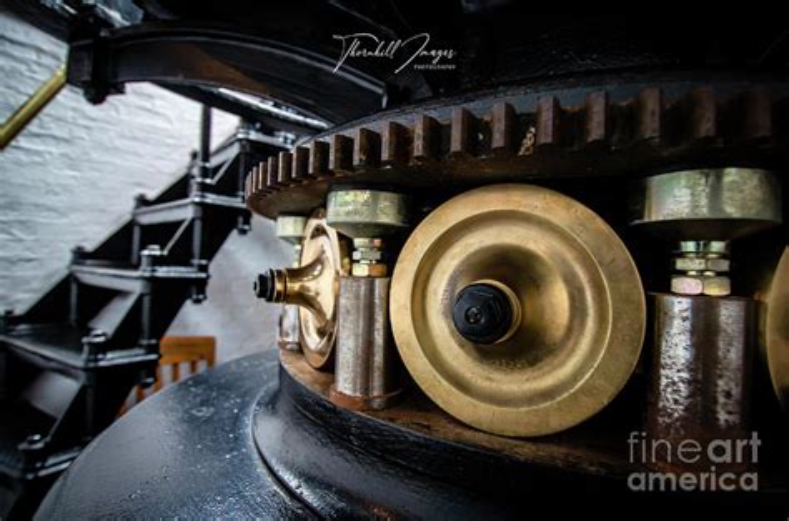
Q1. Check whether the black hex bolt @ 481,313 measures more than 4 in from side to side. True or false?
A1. false

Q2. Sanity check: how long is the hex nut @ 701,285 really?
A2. about 1.6 in

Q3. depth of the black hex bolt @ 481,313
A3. about 15.5 in

